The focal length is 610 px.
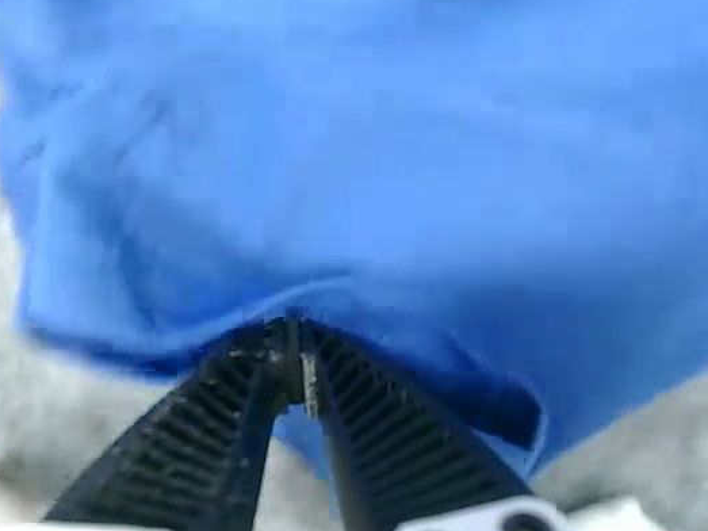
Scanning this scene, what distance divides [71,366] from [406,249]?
3.20 inches

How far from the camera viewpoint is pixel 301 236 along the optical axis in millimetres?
116

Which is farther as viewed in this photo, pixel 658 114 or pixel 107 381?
pixel 107 381

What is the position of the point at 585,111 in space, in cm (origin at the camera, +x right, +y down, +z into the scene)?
(3.8, -2.5, 10.2)

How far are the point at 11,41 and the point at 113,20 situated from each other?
1.8 cm

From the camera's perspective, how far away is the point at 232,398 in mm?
103

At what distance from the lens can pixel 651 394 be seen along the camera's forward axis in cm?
12.6

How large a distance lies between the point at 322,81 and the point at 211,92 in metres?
0.020

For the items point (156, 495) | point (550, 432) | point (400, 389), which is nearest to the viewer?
point (156, 495)

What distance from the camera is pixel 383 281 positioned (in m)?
0.118

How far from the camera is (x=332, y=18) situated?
3.93 inches

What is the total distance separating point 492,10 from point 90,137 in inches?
2.89

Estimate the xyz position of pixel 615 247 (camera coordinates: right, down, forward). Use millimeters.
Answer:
(47, -3, 111)

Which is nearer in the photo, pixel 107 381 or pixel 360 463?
pixel 360 463

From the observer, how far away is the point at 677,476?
141 mm

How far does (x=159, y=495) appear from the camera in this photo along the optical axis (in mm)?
85

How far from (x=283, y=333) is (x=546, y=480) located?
7.2cm

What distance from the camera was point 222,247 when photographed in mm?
118

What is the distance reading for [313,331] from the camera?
0.398 ft

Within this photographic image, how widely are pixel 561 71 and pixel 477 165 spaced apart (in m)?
0.020

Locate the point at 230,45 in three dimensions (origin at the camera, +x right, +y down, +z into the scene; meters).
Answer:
(-0.021, -0.037, 0.104)

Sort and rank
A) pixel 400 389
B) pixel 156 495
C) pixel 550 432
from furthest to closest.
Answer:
1. pixel 550 432
2. pixel 400 389
3. pixel 156 495

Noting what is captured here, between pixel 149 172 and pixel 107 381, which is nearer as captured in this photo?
pixel 149 172
